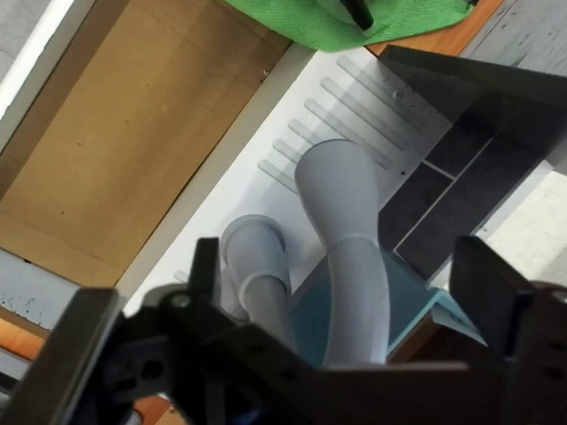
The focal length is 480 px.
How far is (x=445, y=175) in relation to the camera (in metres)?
0.337

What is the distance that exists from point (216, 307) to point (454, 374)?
0.053 meters

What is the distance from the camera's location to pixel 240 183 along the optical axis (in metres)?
0.349

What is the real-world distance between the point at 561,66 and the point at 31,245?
0.428m

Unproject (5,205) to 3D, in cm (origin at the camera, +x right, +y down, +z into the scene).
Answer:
(-24.6, -0.6, 41.5)

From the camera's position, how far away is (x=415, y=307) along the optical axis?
213mm

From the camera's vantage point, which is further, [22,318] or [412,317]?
[22,318]

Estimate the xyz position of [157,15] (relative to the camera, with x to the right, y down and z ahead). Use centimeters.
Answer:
(-10.2, -15.9, 38.2)

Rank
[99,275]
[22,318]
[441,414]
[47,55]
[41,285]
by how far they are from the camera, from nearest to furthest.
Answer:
[441,414] < [47,55] < [22,318] < [41,285] < [99,275]

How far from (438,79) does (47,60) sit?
0.271m

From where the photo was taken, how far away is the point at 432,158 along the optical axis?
35.8 centimetres

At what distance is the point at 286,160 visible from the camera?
1.138ft

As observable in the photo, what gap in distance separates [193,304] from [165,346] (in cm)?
1.1

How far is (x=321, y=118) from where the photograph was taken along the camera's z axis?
0.343 metres

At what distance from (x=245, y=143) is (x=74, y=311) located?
247 mm

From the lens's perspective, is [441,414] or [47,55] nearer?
[441,414]

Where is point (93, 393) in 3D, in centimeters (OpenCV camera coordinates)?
(-3.5, 3.3, 8.8)

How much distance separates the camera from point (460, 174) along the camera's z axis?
324mm

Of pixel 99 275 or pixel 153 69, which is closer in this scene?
pixel 153 69

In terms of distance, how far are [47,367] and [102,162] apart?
356mm

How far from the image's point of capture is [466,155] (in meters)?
0.330

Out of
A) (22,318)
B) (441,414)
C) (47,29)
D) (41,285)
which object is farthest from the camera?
(41,285)

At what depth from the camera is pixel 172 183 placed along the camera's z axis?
0.439 metres
